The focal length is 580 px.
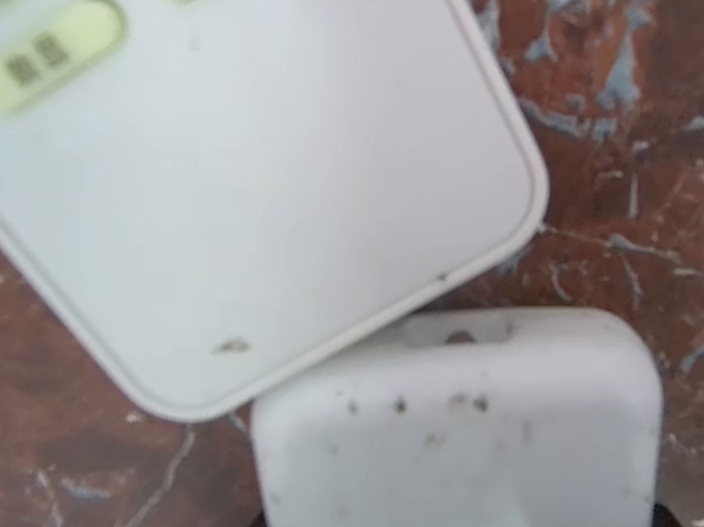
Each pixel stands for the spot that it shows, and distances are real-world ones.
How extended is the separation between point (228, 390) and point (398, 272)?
0.081 ft

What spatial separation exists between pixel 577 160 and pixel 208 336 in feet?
0.165

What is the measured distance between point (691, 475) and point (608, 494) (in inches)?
1.17

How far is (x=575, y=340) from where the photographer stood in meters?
0.072

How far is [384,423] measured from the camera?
2.93 inches

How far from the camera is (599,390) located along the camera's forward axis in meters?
0.070

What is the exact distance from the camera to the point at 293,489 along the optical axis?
0.079 meters

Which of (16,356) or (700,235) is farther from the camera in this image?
(16,356)

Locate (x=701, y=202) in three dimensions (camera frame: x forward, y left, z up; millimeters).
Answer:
(74, -49, 8)

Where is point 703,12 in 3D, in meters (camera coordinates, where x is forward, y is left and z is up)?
(0.065, -0.044, 0.030)

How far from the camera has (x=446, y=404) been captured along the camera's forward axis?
0.073 meters

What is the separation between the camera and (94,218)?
6.9 centimetres

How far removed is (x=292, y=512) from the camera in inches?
3.17

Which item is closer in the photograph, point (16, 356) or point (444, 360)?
point (444, 360)

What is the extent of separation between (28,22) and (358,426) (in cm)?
5.3

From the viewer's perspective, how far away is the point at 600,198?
0.076 meters

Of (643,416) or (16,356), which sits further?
(16,356)

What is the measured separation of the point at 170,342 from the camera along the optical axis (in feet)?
0.242

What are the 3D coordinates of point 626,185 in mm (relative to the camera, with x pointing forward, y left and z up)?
(74, -38, 10)
